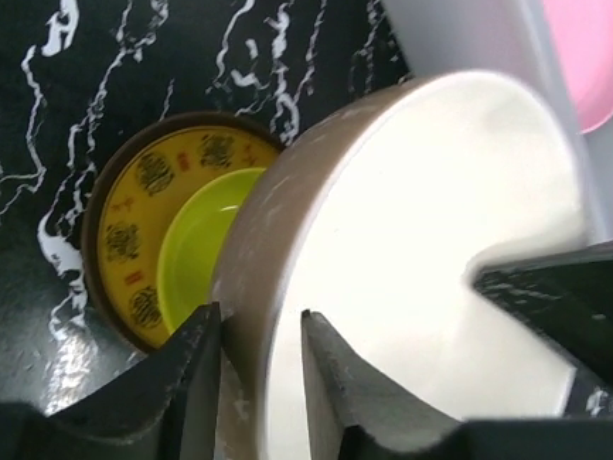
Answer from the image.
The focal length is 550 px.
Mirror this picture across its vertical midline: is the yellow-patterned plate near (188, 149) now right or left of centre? right
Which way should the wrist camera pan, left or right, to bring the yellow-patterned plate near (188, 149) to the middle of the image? left
